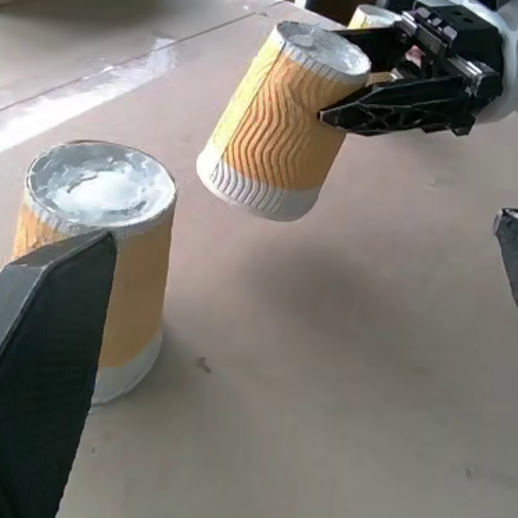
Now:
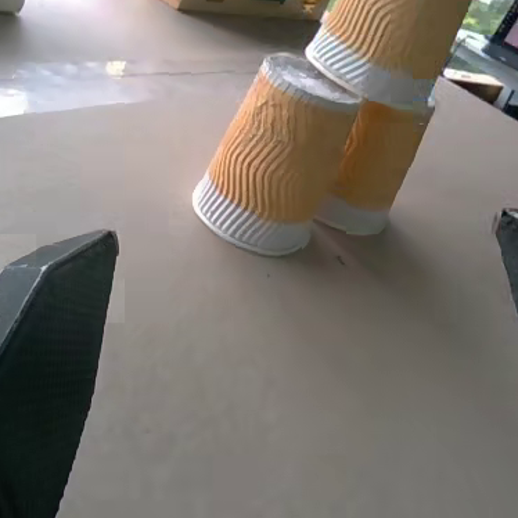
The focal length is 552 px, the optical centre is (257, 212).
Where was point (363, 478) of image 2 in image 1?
out of view
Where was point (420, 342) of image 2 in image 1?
[312, 463]
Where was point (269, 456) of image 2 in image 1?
out of view
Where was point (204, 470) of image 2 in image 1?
out of view
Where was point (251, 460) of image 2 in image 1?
out of view
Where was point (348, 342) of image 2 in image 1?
[221, 511]
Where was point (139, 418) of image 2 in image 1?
out of view
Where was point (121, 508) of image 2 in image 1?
out of view
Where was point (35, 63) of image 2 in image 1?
out of view
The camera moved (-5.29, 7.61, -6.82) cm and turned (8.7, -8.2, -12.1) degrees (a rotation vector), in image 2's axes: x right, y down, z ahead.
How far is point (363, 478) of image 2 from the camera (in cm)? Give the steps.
In image 1: out of view, so can't triangulate
Depth by eye ≈ 19.1 cm
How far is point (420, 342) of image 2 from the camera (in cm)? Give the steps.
In image 1: (312, 463)
Lens distortion: small
Without the rotation = (312, 463) rotated by (-8.7, 8.2, 12.1) degrees = (332, 594)
Disparity in y = 594 - 342 = 252 px
Pixels from centre = 594 - 212 = 382 px
Depth = (focal length × move down - pixels from centre × move ahead) / disparity = (552 × 7.61 - 382 × (-6.82)) / 252 = (4200.72 - (-2605.24)) / 252 = 6805.96 / 252 = 27.0 cm
